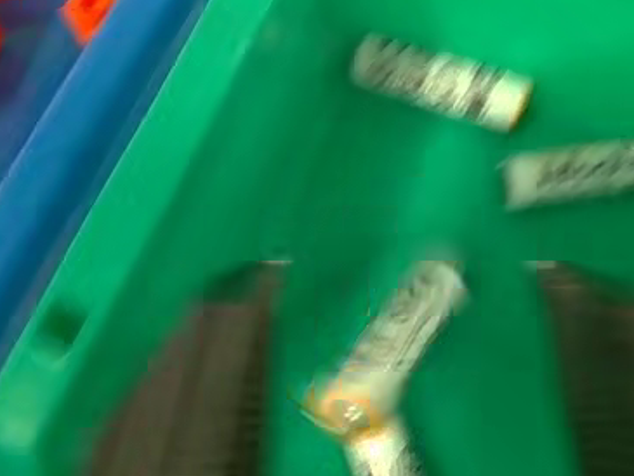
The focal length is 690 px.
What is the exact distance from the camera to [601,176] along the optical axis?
0.188 m

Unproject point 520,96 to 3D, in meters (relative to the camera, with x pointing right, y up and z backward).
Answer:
(0.058, 0.041, -0.197)

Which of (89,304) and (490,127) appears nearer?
(89,304)

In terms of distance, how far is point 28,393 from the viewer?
93mm

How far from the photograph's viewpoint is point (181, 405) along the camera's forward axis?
0.216 feet

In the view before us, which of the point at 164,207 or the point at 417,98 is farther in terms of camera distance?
the point at 417,98

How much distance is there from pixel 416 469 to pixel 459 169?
0.084 m

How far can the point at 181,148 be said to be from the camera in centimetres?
10.8

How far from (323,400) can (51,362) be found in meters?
0.089

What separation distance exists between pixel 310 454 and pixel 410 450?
2.5 cm

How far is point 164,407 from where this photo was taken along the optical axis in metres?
0.066

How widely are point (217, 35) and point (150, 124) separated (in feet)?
0.067

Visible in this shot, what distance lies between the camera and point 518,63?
19.9 cm

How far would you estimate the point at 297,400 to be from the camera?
175 millimetres

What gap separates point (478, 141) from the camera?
0.661 feet

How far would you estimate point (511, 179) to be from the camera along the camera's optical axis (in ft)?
0.623

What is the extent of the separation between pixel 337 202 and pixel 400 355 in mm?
48

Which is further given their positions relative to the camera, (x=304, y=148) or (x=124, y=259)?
(x=304, y=148)

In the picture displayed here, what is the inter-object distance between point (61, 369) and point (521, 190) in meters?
0.134

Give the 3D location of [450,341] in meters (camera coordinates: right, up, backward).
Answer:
(0.035, -0.027, -0.181)

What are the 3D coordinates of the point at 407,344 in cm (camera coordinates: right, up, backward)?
(2.3, -2.7, -17.4)
